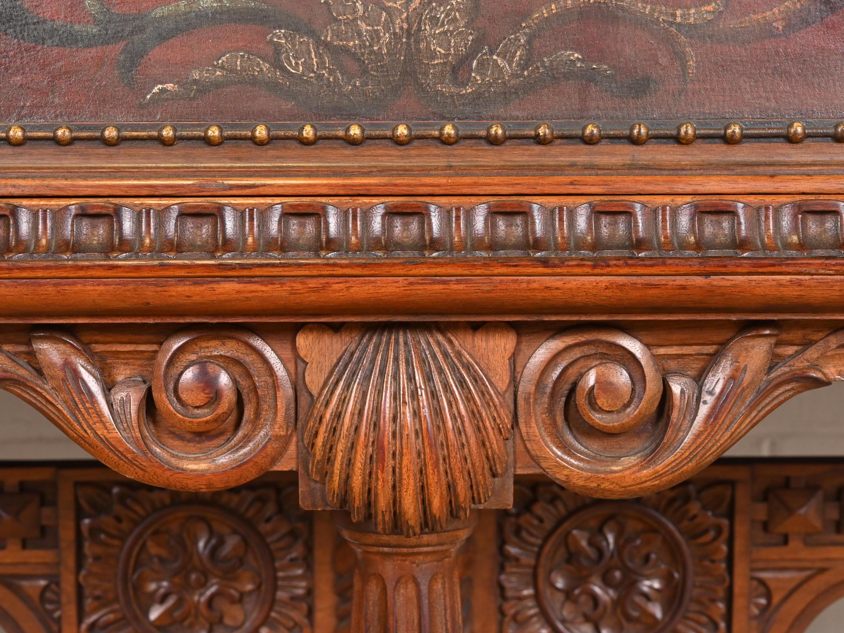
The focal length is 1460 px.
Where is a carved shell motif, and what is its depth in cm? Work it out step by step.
Pixel: (407, 429)
Edge pixels: (403, 326), (410, 533)
Size in pixels = √((410 − 403)² + (533 − 326)²) = 207 px
Real size ≈ 8.8 cm
Distance = focal length × real size ÷ size in pixels = 1460 × 8.8 ÷ 207 = 62.1 cm
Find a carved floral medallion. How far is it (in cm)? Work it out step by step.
Pixel: (616, 583)
Edge pixels: (503, 594), (727, 571)
Size in pixels = √((727 − 503)² + (594 − 571)²) = 225 px
Real size ≈ 13.8 cm
Distance = focal length × real size ÷ size in pixels = 1460 × 13.8 ÷ 225 = 89.5 cm
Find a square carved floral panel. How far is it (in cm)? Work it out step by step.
Pixel: (191, 585)
Edge pixels: (75, 576), (313, 594)
Size in pixels = √((313 − 75)² + (594 − 576)²) = 239 px
Real size ≈ 14.5 cm
Distance = focal length × real size ÷ size in pixels = 1460 × 14.5 ÷ 239 = 88.6 cm
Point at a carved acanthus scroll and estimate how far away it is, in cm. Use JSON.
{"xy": [127, 419], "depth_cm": 62.2}
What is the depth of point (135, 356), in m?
0.627
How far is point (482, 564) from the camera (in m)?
0.890
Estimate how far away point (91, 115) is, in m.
0.616
